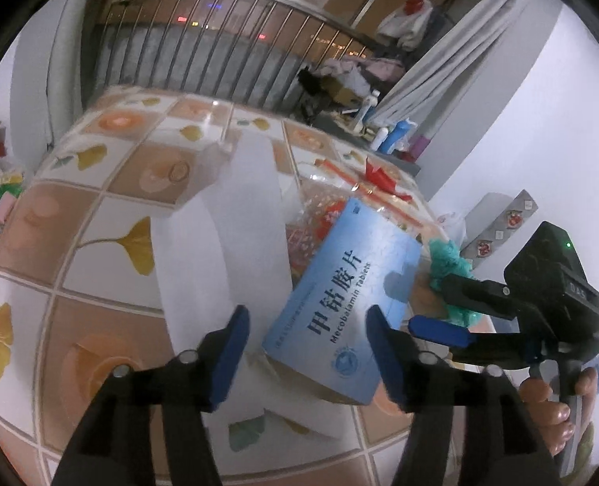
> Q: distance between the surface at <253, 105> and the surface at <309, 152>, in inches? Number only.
78.4
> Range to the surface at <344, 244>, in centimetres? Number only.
15.5
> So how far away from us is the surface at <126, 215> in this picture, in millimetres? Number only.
155
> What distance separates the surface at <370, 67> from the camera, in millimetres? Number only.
1245
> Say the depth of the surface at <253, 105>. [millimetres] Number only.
1960
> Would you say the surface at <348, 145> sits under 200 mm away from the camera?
no
